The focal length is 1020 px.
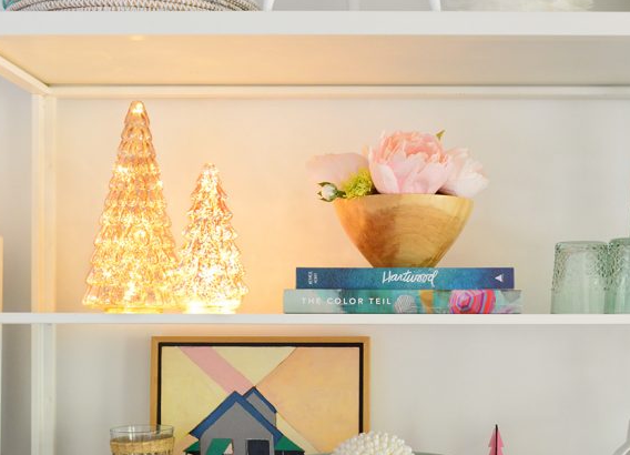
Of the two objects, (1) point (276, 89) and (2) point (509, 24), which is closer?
(2) point (509, 24)

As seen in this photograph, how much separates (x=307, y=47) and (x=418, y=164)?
18 centimetres

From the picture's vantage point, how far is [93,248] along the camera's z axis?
4.34 feet

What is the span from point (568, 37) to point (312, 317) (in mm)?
398

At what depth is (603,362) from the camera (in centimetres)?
134

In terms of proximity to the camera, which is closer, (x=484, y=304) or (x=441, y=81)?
(x=484, y=304)

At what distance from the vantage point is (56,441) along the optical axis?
1.40 metres

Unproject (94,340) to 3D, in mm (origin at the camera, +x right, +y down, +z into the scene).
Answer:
(-294, 152, 1401)

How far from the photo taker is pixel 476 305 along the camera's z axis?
108 centimetres

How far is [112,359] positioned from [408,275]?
0.49 metres

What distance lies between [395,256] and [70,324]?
1.63 ft

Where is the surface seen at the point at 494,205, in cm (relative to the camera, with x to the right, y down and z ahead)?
(24, -3, 136)

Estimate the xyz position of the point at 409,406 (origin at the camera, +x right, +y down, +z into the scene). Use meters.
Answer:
(0.13, 0.24, 1.36)

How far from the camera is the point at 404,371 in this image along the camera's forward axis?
1.36m

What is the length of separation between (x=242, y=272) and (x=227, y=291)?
44 mm

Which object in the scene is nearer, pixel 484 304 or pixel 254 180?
pixel 484 304

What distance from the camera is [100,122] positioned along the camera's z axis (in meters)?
1.41

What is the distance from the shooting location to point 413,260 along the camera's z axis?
1.15 meters

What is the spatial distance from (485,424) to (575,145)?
1.29 ft

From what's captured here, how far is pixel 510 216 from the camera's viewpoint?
135 centimetres

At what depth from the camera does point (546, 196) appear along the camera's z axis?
1350mm
